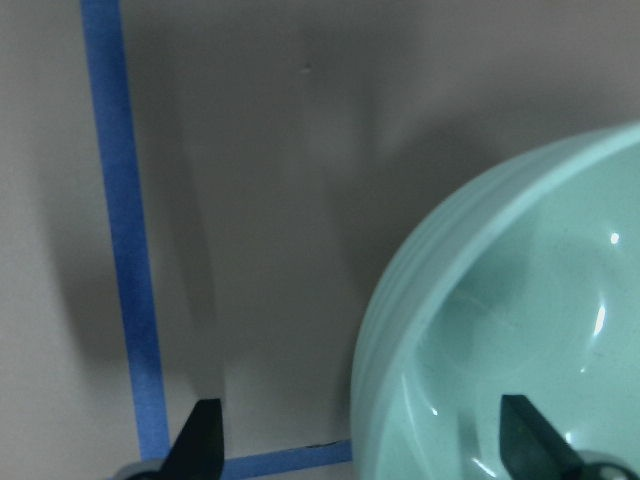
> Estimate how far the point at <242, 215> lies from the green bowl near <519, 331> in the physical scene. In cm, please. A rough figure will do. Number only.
11
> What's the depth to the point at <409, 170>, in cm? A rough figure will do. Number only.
16
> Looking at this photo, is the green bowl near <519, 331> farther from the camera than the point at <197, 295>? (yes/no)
Yes.
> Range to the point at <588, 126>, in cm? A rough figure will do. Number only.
17
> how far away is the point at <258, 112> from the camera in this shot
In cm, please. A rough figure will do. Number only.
14
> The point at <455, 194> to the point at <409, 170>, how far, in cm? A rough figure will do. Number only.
2
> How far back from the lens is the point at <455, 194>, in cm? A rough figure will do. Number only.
16
